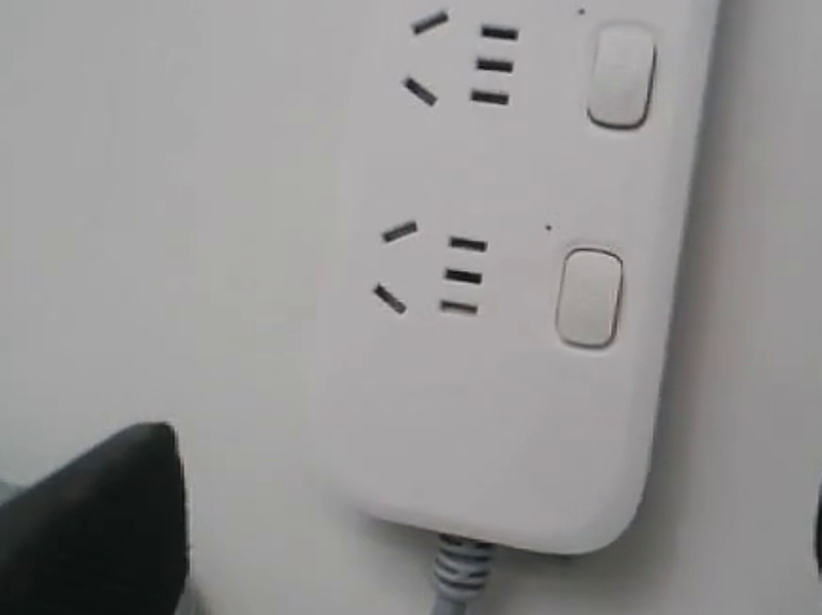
How far should I advance the hand so its fingertips are level with the strip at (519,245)?
2.7 in
Can you confirm the jaws are lined up with the strip to within 1 in?
yes
